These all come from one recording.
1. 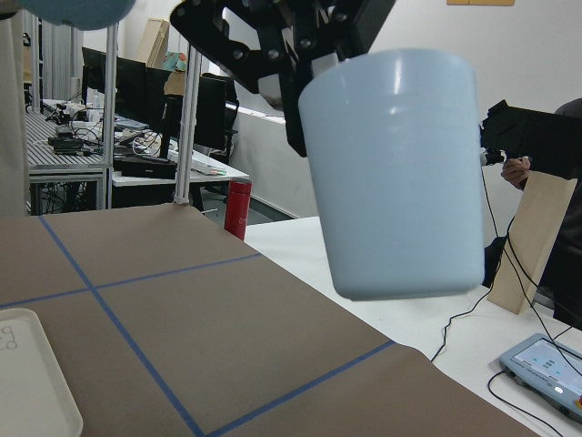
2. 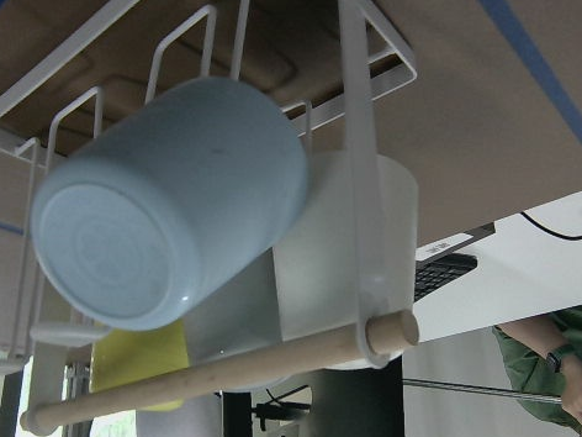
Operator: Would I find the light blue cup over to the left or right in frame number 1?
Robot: right
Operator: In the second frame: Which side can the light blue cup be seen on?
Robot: left
